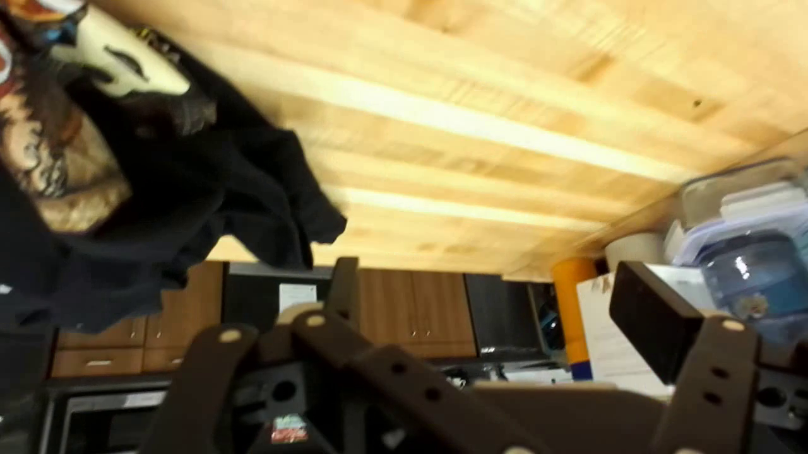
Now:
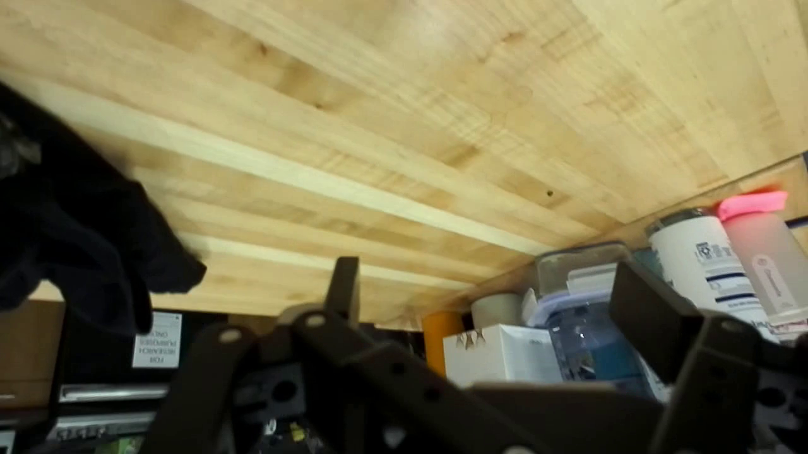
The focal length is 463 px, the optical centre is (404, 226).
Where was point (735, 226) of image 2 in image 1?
out of view
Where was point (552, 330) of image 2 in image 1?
[704, 267]
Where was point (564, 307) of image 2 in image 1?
[719, 238]
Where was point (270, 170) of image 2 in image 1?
[401, 109]
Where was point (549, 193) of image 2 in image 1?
[696, 103]
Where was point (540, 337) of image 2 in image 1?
[689, 277]
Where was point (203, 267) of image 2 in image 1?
[344, 219]
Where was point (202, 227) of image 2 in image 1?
[342, 177]
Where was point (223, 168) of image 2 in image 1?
[359, 112]
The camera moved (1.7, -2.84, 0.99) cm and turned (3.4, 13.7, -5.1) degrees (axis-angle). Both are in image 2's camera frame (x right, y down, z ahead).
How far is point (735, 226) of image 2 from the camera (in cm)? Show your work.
In image 1: out of view, so can't triangulate
Depth by eye ≈ 51.9 cm
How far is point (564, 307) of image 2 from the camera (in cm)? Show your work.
In image 1: (719, 238)
Lens distortion: small
With the camera's turn undone = (719, 238) rotated by (-3.4, -13.7, 5.1) degrees = (575, 283)
Disparity in y = 283 - 307 = -24 px
Pixels from centre = 283 - 226 = 57 px
Depth = (focal length · move down - pixels from centre · move ahead) / disparity = (463 · (-2.84) - 57 · 0.99) / (-24) = (-1314.92 - 56.43) / (-24) = -1371.35 / (-24) = 57.1 cm
